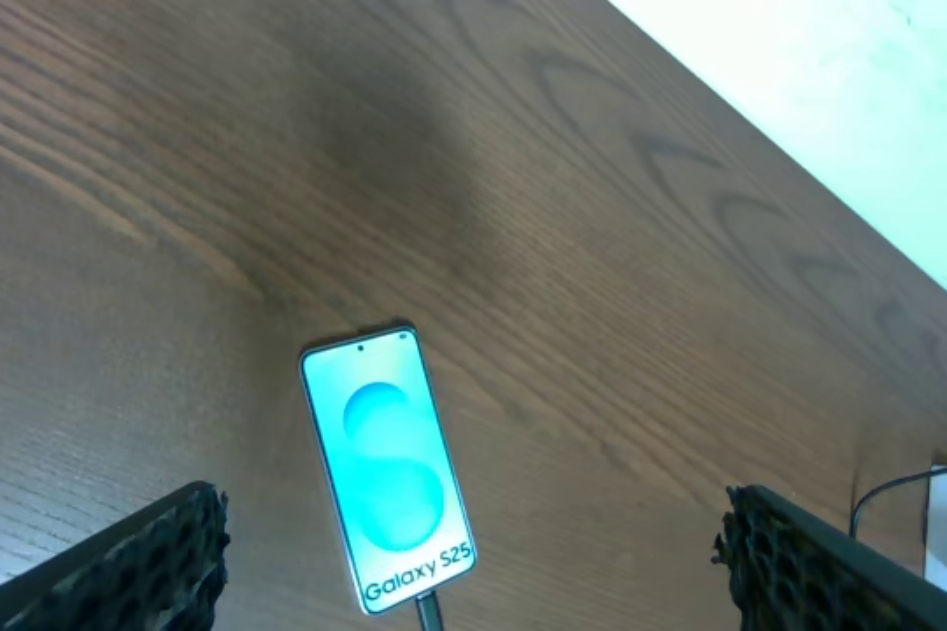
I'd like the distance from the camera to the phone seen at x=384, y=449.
31.6 cm.
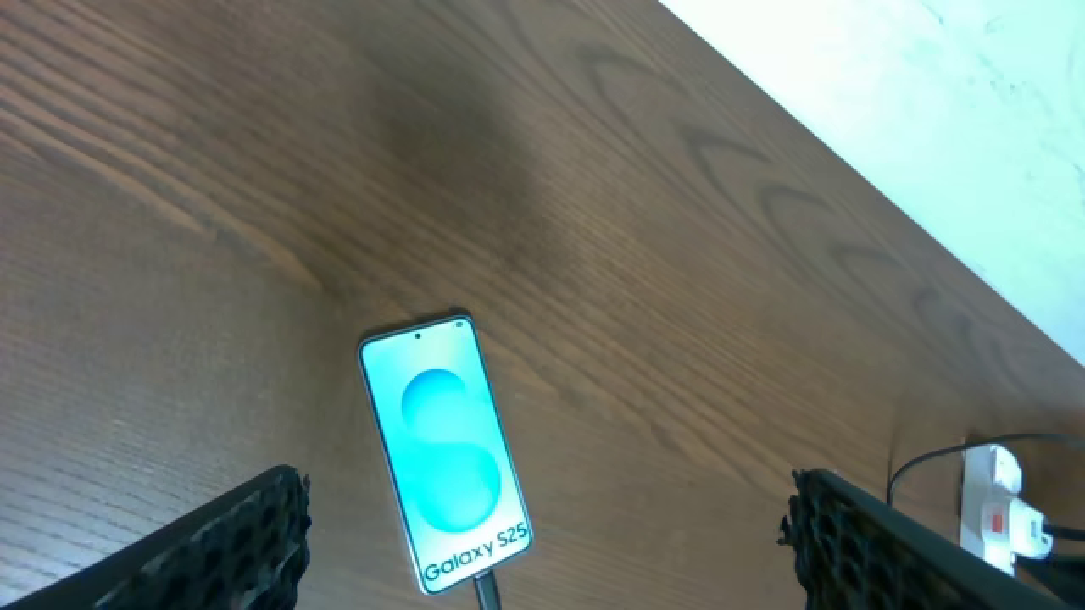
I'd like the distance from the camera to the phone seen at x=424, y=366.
31.6 cm.
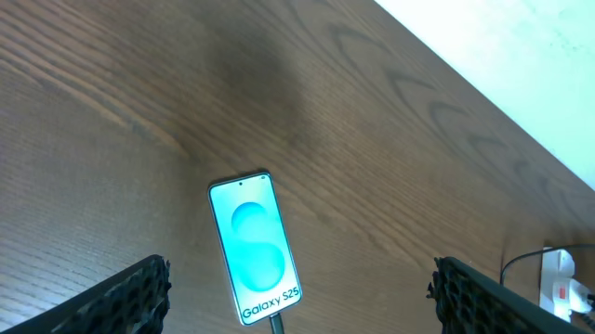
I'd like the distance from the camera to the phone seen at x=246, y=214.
31.5 cm.
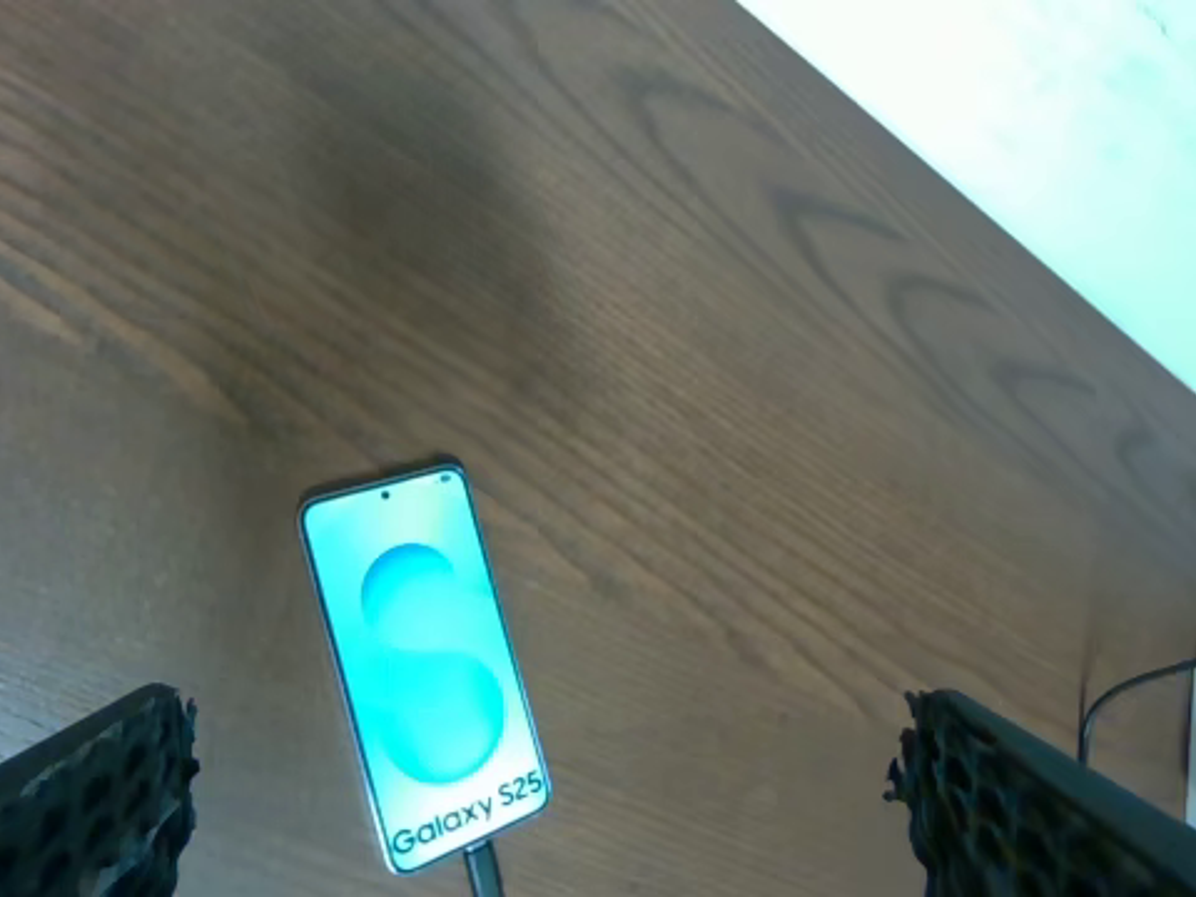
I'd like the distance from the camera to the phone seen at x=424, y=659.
31.6 cm.
